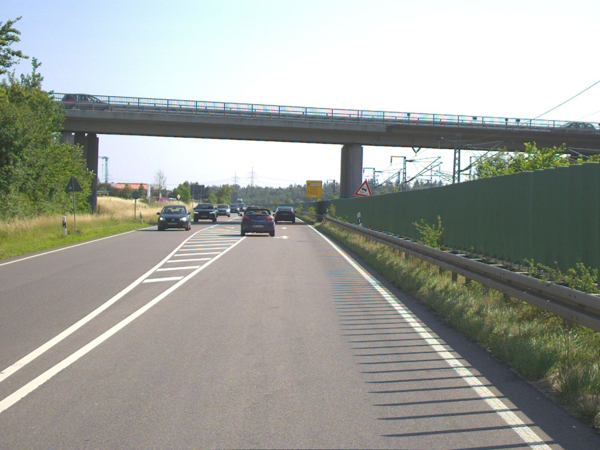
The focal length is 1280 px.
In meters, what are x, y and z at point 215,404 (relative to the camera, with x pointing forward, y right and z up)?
(10.02, -0.65, -1.39)

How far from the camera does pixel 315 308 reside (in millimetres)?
19446

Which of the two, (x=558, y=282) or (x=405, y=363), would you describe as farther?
(x=558, y=282)

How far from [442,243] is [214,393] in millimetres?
15436

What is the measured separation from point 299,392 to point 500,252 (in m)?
9.14

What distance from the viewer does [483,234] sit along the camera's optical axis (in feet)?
68.6

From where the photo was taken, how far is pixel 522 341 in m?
14.4

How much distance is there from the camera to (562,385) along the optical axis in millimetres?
10930

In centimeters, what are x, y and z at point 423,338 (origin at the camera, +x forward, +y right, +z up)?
(1528, 147, -135)

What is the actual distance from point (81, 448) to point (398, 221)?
3244cm

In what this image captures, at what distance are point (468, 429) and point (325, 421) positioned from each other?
3.35 feet

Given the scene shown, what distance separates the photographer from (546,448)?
8.35 metres

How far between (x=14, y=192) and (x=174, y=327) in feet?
140

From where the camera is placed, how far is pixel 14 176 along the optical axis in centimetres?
5619

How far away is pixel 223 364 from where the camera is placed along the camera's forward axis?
1255 cm

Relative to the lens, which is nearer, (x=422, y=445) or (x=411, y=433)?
(x=422, y=445)

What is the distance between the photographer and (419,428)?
9054 millimetres

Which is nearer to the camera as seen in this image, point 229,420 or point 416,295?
point 229,420

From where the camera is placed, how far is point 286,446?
325 inches

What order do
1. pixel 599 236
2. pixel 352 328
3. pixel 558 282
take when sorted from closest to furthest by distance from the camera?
pixel 599 236
pixel 558 282
pixel 352 328

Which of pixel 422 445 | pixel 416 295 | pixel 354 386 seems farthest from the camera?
pixel 416 295

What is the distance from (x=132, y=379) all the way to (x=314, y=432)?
10.1 ft

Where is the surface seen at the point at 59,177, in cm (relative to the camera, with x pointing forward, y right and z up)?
(6567, -1228, 241)
